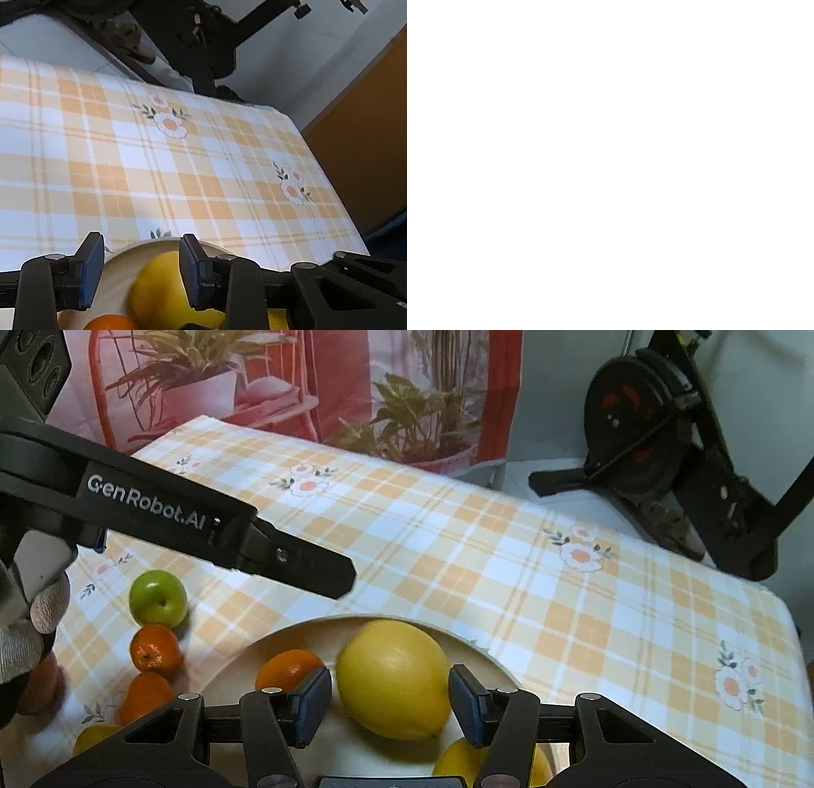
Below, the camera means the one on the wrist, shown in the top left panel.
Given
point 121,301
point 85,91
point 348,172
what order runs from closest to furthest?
point 121,301 < point 85,91 < point 348,172

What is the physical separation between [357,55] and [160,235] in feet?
3.806

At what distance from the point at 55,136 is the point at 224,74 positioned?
3.058 ft

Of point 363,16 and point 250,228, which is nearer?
point 250,228

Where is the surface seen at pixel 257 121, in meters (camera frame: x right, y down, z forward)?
(0.075, -0.060, 0.497)

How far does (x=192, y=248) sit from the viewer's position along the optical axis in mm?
130

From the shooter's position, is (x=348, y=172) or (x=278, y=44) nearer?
(x=348, y=172)

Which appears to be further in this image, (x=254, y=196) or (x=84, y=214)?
(x=254, y=196)

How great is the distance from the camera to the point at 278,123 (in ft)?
1.760

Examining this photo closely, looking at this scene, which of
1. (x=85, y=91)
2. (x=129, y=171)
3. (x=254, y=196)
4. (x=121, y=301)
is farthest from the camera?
(x=254, y=196)

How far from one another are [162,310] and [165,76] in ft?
4.120

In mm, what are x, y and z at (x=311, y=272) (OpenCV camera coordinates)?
(31, 30, 95)

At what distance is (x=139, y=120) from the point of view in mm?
342

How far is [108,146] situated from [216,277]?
0.697 feet

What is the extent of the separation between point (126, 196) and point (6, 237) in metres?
0.102

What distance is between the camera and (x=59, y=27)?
3.919ft

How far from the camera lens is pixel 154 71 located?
1361 mm

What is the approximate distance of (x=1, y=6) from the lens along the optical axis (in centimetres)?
99.4

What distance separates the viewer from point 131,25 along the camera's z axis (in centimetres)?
127.2

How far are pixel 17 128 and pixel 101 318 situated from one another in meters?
0.162

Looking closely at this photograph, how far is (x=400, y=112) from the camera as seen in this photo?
69.5 centimetres

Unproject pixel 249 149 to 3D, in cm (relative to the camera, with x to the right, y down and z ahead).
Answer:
(5.6, -1.8, 42.9)

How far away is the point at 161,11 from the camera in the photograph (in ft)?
3.545
